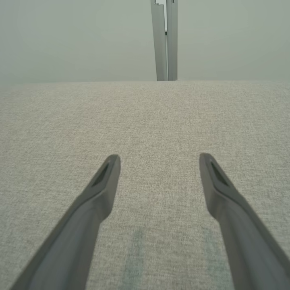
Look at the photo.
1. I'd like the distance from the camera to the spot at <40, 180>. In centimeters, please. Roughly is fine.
19cm.
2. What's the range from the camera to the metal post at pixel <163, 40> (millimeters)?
618mm.
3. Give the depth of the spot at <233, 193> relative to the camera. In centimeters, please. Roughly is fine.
8cm.
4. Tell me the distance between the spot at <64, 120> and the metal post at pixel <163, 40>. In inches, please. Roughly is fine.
19in.
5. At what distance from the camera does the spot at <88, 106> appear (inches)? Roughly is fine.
12in.
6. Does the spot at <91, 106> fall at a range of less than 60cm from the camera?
Yes.
